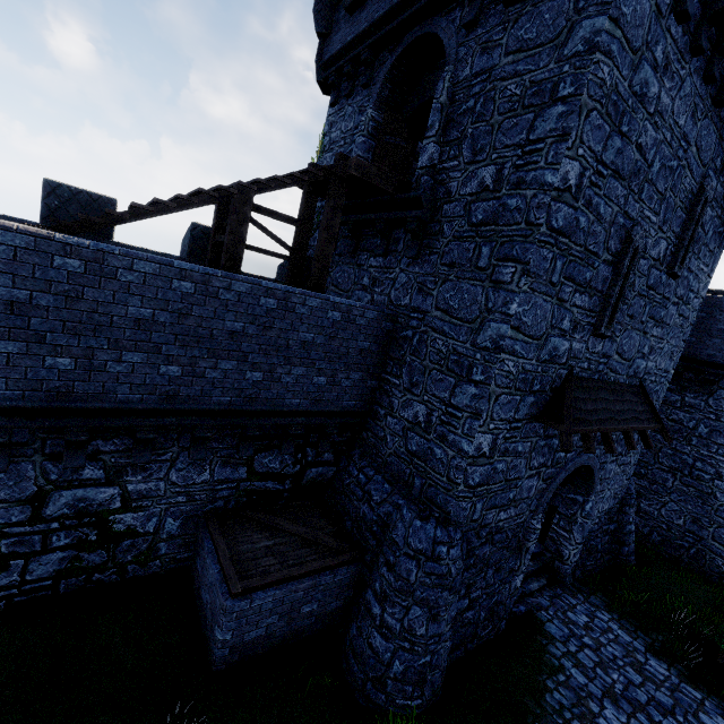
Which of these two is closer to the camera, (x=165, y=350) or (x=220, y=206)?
(x=165, y=350)

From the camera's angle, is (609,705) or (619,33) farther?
(609,705)

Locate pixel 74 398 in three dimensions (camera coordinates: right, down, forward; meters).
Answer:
(-4.56, 0.58, 5.73)

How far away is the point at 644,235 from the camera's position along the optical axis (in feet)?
25.7

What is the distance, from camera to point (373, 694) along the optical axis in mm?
6512

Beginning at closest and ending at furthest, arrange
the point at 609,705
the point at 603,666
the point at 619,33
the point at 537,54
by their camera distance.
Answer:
the point at 619,33 < the point at 537,54 < the point at 609,705 < the point at 603,666

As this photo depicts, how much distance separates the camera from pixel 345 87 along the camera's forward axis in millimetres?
11984

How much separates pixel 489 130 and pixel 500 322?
3.88 meters

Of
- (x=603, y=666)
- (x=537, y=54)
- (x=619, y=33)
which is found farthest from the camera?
(x=603, y=666)

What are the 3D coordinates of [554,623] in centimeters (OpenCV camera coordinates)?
(500, 679, 939)

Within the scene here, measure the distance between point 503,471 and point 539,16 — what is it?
28.1 feet

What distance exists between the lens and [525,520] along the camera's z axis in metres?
8.91

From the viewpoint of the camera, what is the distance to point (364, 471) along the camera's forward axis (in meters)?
8.88

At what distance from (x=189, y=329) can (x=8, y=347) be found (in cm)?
236

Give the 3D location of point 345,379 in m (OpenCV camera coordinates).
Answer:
(-0.39, 0.41, 8.55)

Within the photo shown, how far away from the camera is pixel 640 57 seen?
6199 millimetres

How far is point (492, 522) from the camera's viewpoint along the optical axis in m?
8.00

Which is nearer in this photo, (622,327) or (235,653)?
(235,653)

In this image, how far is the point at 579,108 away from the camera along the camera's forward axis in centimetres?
588

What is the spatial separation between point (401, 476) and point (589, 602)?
7.73 metres

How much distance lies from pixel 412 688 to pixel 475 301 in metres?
7.15

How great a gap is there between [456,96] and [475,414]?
6.88 meters

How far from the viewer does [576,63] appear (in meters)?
5.88
